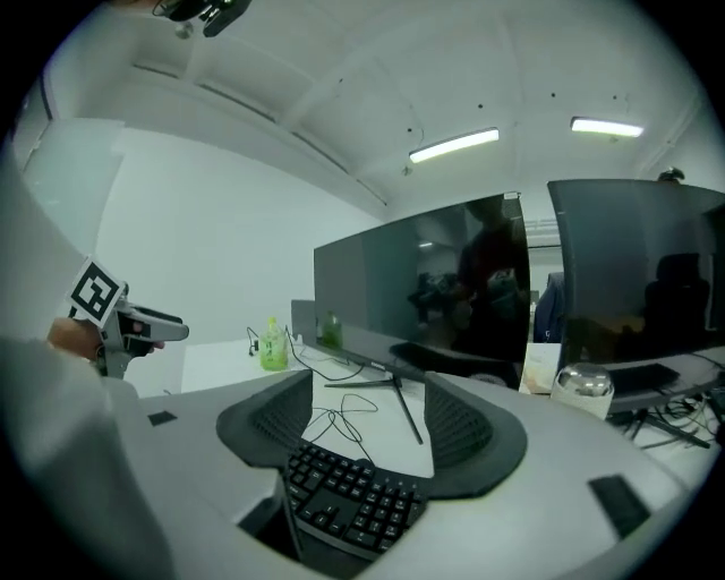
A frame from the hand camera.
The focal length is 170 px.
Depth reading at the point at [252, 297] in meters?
Roughly 1.47 meters.
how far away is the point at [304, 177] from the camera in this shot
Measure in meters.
Roughly 2.16 meters.
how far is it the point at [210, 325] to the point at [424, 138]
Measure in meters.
Roughly 3.58 meters.
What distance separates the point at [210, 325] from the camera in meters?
Roughly 1.15 meters.
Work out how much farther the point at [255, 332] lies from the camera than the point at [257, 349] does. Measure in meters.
Roughly 0.73 meters.
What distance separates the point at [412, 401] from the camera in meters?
Roughly 0.40 meters.
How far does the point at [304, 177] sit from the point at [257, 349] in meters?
Roughly 2.42 meters.
